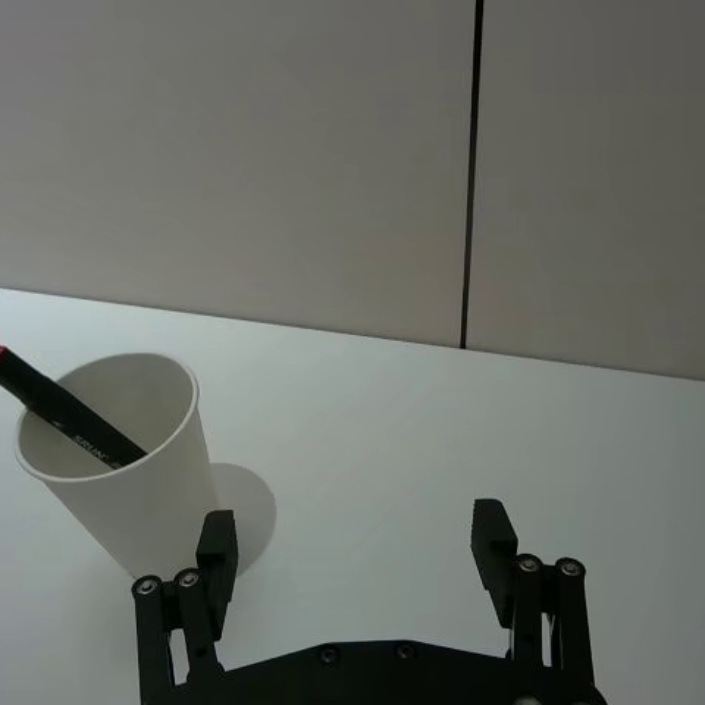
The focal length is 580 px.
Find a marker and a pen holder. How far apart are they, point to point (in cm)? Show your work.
Marker: pixel (41, 395), depth ≈ 28.0 cm
Pen holder: pixel (146, 507), depth ≈ 27.2 cm
Gap across the image ≈ 7.5 cm
Depth gap = 28.0 − 27.2 = 0.8 cm
Distance = √(gap across the image² + depth gap²) = √(7.5² + 0.8²) = 7.5 cm
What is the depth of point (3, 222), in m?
0.536
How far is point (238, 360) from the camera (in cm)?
48.2
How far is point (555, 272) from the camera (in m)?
0.400
